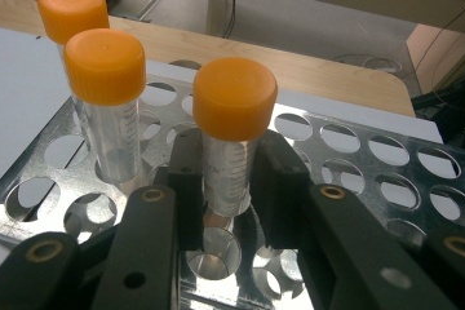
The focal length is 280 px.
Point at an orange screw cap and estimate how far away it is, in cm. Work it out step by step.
Position in the image: (70, 16)
Opposite edges: (43, 22), (107, 22)
Size in pixels = 107 - 43 = 64 px
Physical size ≈ 2.0 cm
Depth = focal length × physical size / size in pixels = 280 × 2.0 / 64 = 8.8 cm
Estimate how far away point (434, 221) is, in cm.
10.3
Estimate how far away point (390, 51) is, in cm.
167.7
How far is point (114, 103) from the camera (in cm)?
7.6
